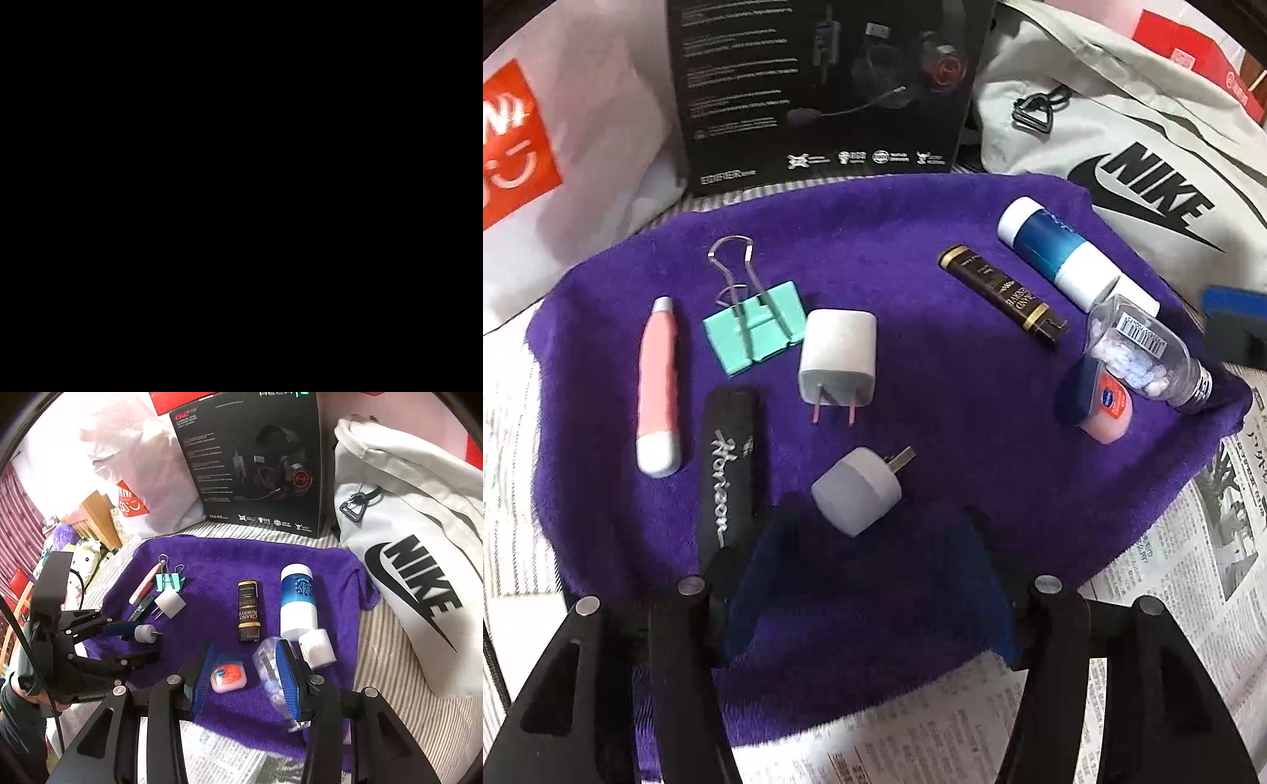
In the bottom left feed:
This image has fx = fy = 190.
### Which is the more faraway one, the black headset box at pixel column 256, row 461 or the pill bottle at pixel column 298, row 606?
I think the black headset box.

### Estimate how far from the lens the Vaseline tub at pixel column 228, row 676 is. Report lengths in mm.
154 mm.

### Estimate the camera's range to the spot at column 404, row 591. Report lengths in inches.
It's about 5.2 in away.

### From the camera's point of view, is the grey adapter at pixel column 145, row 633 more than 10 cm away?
yep

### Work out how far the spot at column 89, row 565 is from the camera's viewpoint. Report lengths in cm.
I'd say 76.3 cm.

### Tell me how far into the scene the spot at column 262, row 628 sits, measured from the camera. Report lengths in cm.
The camera is 19.3 cm from the spot at column 262, row 628.

